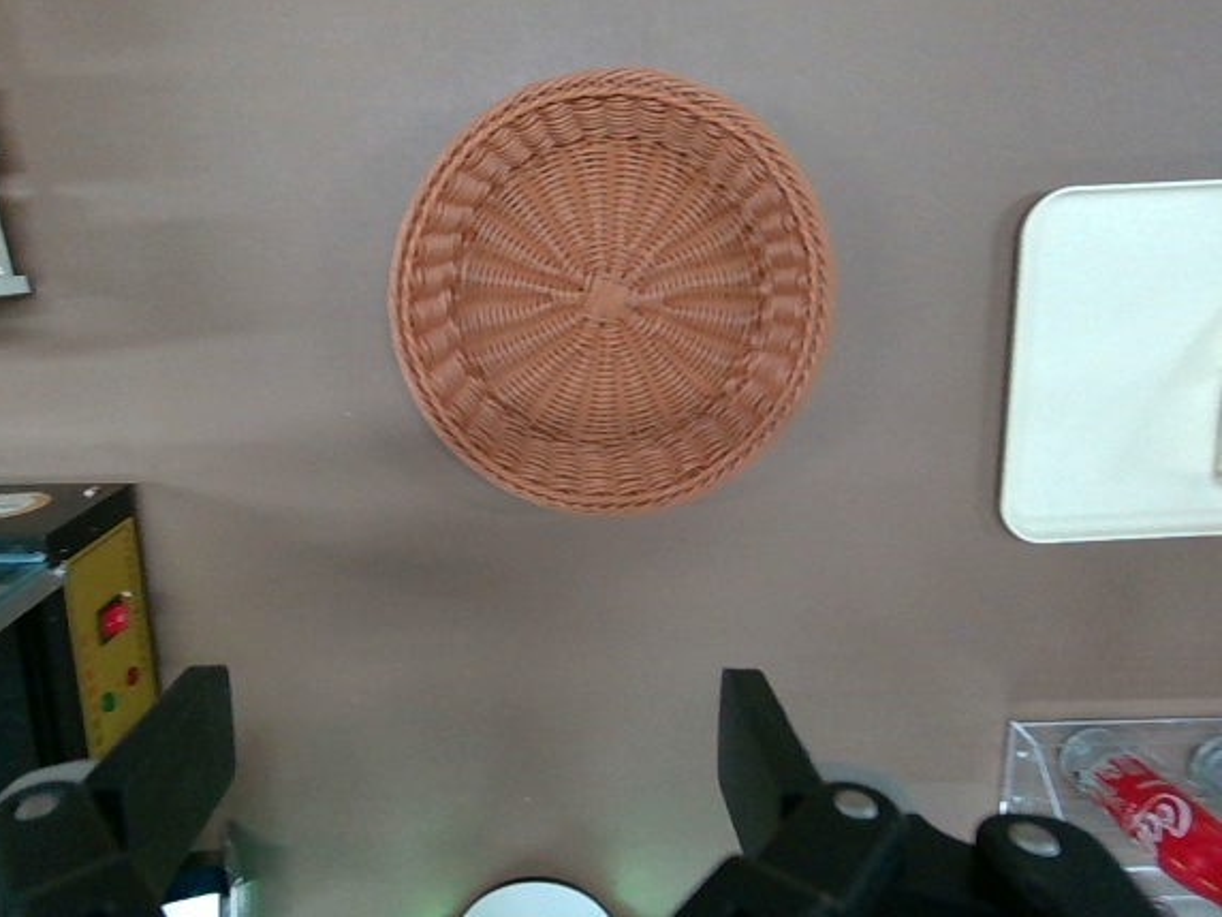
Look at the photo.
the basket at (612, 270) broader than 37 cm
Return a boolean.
False
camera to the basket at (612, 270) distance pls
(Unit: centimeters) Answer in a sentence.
From the lens, the basket at (612, 270) is about 58.5 cm away.
